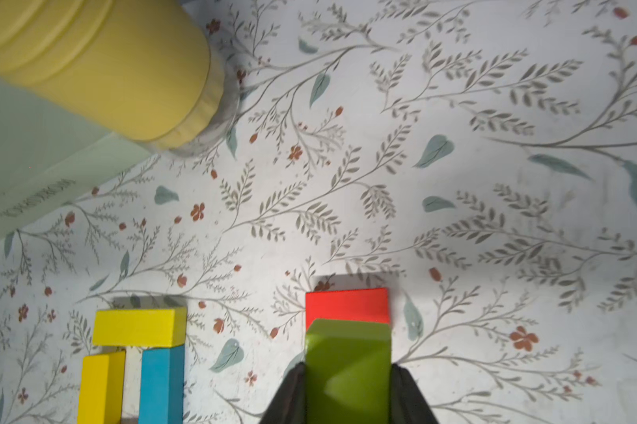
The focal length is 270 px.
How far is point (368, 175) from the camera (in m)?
0.21
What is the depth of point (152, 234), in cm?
26.0
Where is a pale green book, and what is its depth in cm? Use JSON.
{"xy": [51, 154], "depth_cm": 25.7}
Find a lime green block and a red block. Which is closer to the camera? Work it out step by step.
Lime green block: pixel (348, 356), depth ≈ 8.8 cm
Red block: pixel (356, 306), depth ≈ 18.3 cm
Comparison: 8.8 < 18.3
Closer to the camera: lime green block
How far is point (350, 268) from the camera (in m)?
0.20
